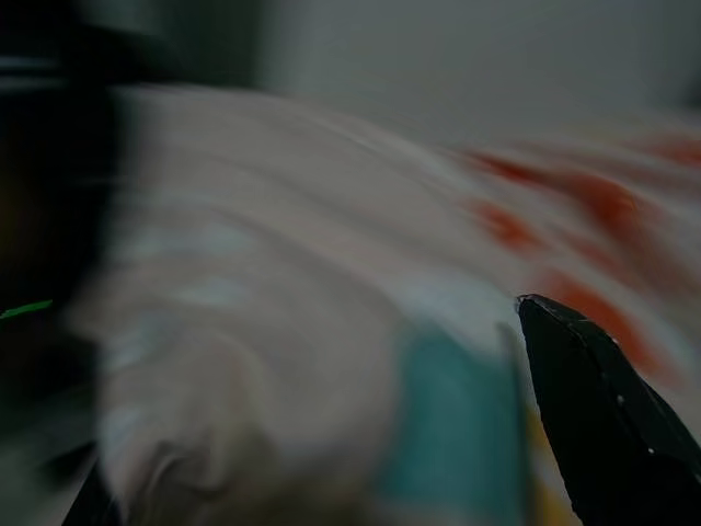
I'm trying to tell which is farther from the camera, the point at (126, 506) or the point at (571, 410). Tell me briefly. The point at (571, 410) is the more distant one.
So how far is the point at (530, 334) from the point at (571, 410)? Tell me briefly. Close to 0.8 inches.
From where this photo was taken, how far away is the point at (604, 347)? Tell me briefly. Depth: 3.2 inches.
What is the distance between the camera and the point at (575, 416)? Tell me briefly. Its depth is about 3.2 inches.
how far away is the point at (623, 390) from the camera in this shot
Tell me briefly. Looks like 2.9 inches.
